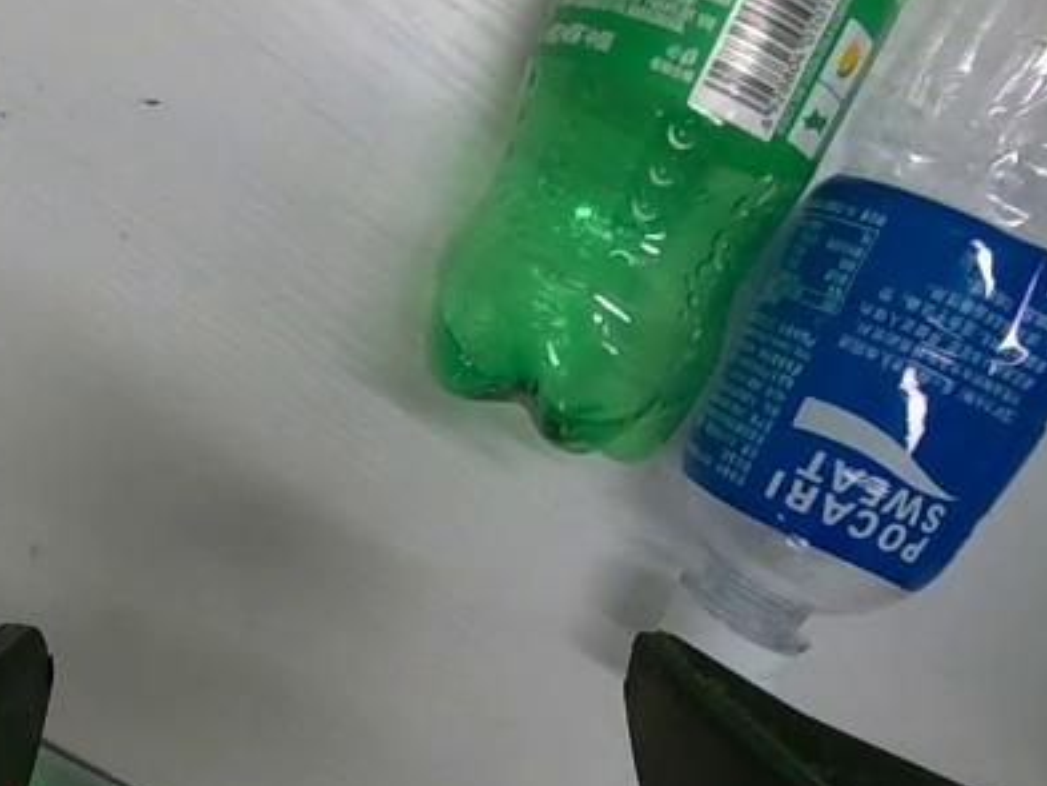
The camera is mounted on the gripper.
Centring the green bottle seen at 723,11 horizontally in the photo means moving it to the left.
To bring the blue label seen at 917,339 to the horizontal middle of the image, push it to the left.
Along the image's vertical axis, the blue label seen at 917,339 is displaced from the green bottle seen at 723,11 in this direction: down.
